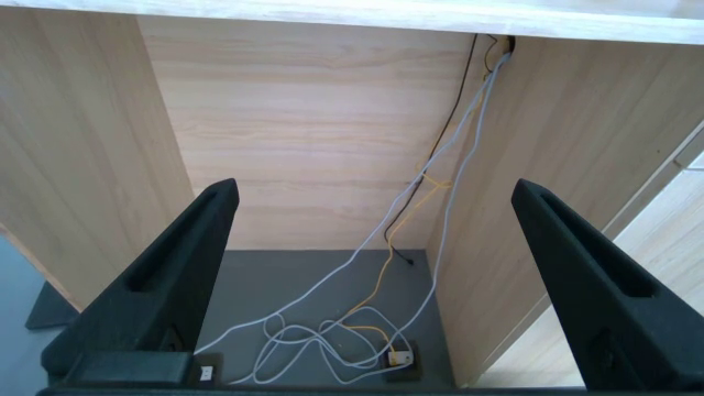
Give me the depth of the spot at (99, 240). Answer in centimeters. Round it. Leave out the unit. 59
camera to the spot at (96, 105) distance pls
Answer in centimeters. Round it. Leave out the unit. 59
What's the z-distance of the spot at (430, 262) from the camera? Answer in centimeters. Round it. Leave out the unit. 121
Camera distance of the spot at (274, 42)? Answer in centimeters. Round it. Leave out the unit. 75
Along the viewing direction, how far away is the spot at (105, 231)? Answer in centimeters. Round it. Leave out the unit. 60
